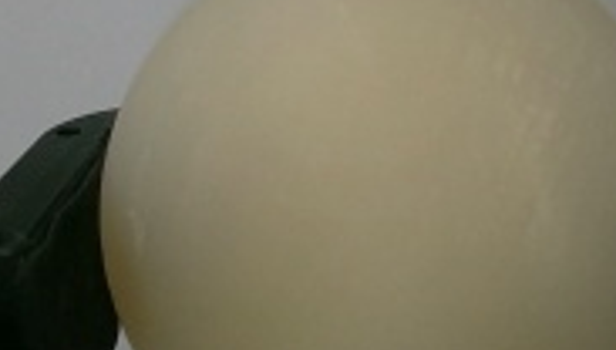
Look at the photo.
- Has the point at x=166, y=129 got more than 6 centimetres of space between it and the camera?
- Yes
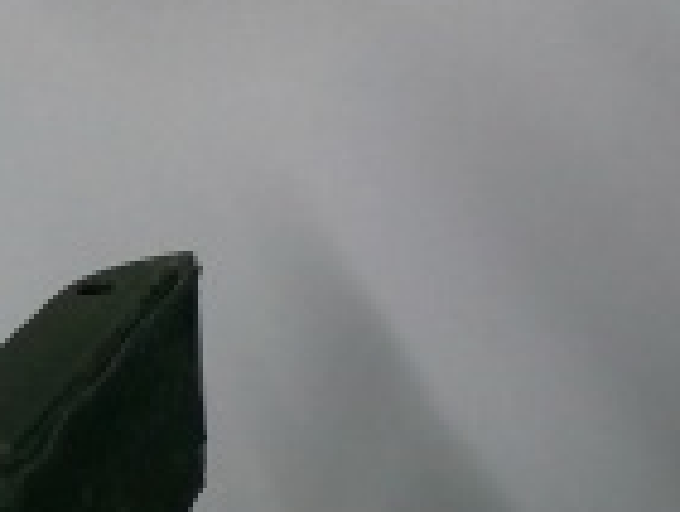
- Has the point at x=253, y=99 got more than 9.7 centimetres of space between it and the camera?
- Yes
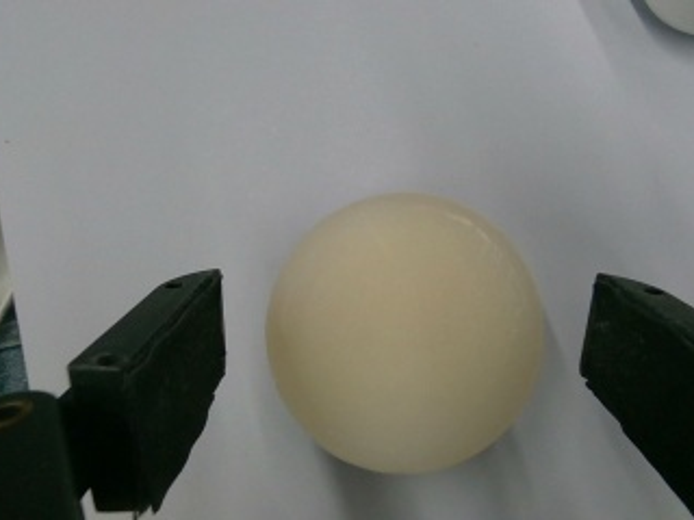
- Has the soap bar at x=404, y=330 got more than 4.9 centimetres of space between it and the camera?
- Yes
